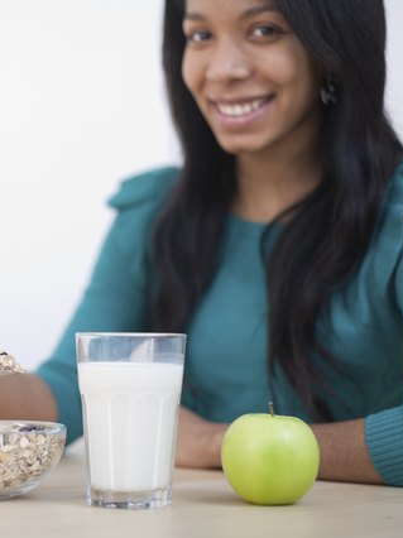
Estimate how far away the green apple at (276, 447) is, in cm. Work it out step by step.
Opposite edges: (270, 401), (270, 505)
True size ≈ 11.1 cm
Size in the image = 505 − 401 = 104 px
Focal length ≈ 1130 px
Distance = focal length × true size ÷ size in the image = 1130 × 11.1 ÷ 104 = 120.6 cm
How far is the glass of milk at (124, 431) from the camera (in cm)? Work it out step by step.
Opposite edges: (131, 333), (131, 508)
True size ≈ 18.1 cm
Size in the image = 508 − 333 = 175 px
Distance = focal length × true size ÷ size in the image = 1130 × 18.1 ÷ 175 = 116.9 cm
